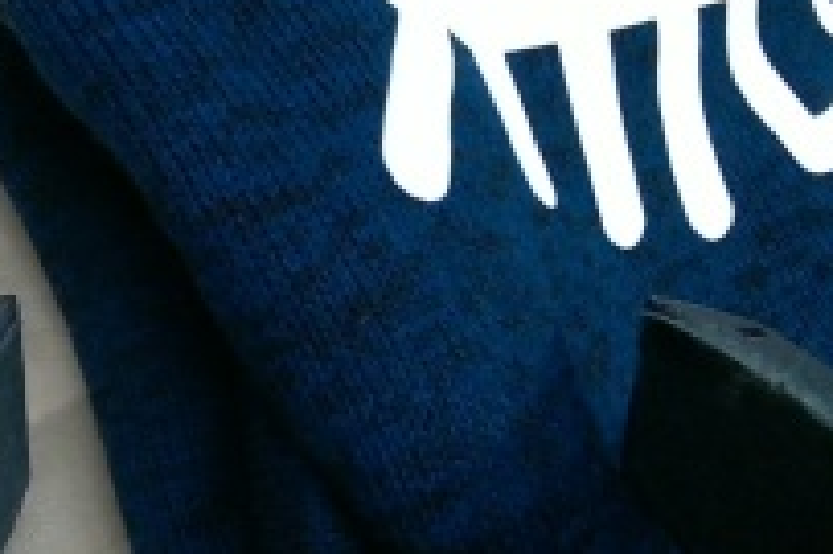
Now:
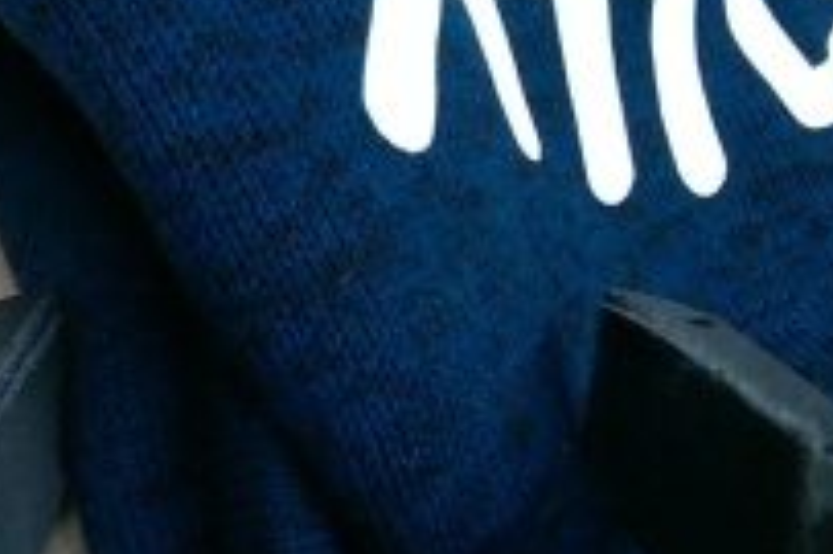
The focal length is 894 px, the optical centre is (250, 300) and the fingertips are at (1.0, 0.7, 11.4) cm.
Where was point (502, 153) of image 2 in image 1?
[518, 199]
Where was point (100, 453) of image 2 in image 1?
[148, 487]
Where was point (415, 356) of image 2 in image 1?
[430, 389]
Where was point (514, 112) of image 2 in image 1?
[529, 163]
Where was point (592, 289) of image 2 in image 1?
[616, 324]
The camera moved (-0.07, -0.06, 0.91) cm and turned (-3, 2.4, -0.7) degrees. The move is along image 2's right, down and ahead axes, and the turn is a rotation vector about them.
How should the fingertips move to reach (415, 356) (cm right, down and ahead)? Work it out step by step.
Match in image 1: (430, 389)
Lens distortion: small
Corrected for the turn = (430, 389) rotated by (3, -2.4, 0.7) degrees = (390, 343)
Parallax in x = 390 - 415 = -25 px
Pixels from centre = 390 - 250 = 140 px
Depth = (focal length * move right - pixels from centre * move ahead) / parallax = (894 * (-0.07) - 140 * 0.91) / (-25) = (-62.58 - 127.4) / (-25) = -189.98 / (-25) = 7.6 cm
Right of the camera = (x - centre x) * depth / focal length = (415 - 250) * 7.6 / 894 = 1.4 cm
Down from the camera = (y - centre y) * depth / focal length = (356 - 300) * 7.6 / 894 = 0.5 cm
From the fingertips = (right, down, depth) - fingertips = (1.4, 0.5, 7.6) - (1.0, 0.7, 11.4) = (0.4, -0.2, -3.8) cm
Between the fingers? maybe
